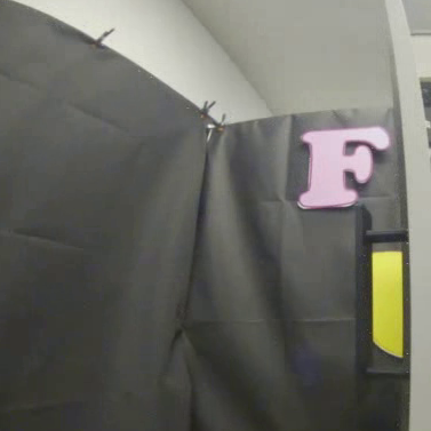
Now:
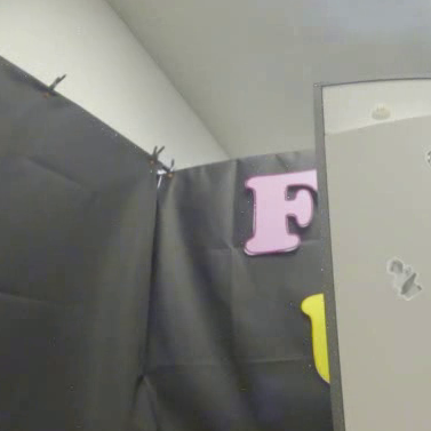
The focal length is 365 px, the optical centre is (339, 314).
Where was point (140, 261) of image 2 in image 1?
[185, 213]
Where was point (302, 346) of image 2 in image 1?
[352, 307]
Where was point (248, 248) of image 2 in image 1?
[302, 202]
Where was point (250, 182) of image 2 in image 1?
[307, 136]
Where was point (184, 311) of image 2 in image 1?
[230, 266]
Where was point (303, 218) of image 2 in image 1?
[362, 174]
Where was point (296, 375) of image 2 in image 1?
[345, 337]
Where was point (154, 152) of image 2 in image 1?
[205, 107]
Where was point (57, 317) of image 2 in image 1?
[91, 265]
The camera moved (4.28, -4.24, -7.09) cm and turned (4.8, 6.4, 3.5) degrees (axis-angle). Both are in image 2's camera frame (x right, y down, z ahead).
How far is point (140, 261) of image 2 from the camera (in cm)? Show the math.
Same point in image 1: (185, 213)
Lens distortion: too large to triangulate
Depth ≈ 107.1 cm
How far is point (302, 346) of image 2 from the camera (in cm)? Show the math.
Same point in image 1: (352, 307)
Lens distortion: too large to triangulate
Depth ≈ 109.3 cm
